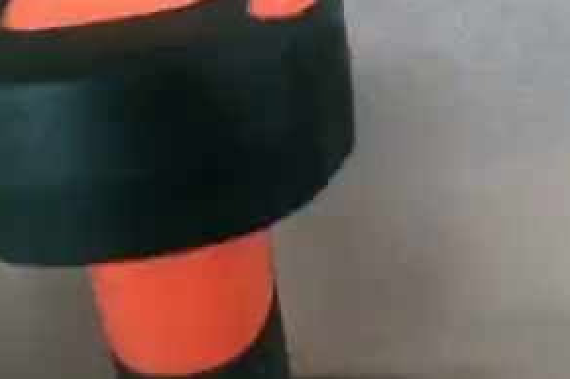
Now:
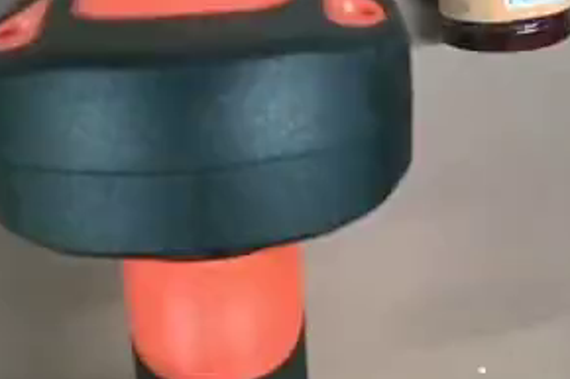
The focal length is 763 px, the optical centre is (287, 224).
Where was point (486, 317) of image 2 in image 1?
out of view
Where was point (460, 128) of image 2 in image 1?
out of view
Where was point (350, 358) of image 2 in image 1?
out of view
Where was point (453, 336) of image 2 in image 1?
out of view
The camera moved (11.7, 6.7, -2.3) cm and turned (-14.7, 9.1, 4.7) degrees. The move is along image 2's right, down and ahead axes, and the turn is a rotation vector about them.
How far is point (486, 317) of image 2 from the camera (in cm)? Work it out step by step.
Same point in image 1: out of view, so can't triangulate
Depth by eye ≈ 33.8 cm
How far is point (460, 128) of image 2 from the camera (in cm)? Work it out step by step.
Same point in image 1: out of view, so can't triangulate
Depth by eye ≈ 29.2 cm
